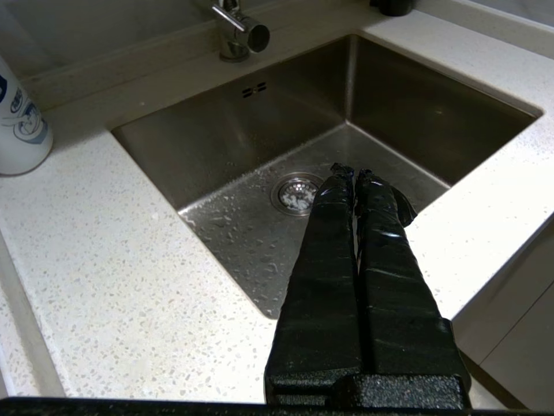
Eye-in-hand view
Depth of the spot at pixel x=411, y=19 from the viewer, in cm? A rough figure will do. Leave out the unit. 73
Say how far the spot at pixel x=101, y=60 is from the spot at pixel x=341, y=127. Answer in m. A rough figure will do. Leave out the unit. 0.48
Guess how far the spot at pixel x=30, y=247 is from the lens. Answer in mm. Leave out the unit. 410
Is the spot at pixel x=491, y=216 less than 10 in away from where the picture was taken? No
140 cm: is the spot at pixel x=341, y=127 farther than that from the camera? No
